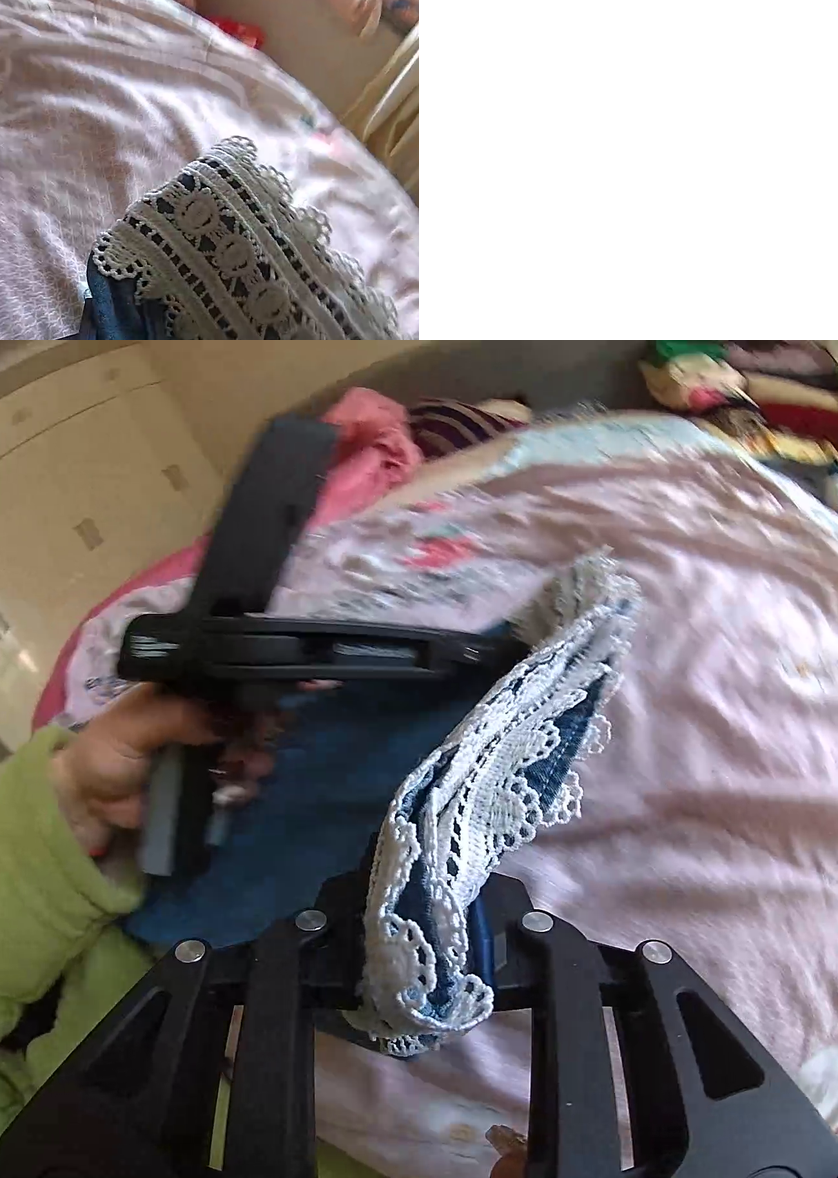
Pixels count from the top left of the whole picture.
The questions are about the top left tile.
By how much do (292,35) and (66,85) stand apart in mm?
1434

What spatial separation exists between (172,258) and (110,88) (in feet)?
0.47

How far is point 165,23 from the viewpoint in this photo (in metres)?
0.37

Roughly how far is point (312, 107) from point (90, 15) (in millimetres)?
258

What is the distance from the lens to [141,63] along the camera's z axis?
10.48 inches

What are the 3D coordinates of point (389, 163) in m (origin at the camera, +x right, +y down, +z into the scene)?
(0.760, -0.050, 1.424)

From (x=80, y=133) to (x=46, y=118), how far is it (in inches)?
0.83

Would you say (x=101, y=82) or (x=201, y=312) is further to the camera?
(x=101, y=82)

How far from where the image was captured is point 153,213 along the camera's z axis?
0.12 meters

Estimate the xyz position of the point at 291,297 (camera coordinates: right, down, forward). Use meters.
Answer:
(0.026, 0.038, 0.107)

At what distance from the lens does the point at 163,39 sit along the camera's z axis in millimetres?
337

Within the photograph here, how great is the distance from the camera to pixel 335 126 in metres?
0.44

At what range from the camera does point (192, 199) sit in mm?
122

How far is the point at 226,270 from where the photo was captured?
0.11 meters

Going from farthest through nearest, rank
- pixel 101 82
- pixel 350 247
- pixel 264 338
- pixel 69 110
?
pixel 350 247 > pixel 101 82 > pixel 69 110 > pixel 264 338

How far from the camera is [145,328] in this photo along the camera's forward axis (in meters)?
0.10

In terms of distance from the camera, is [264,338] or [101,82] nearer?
[264,338]
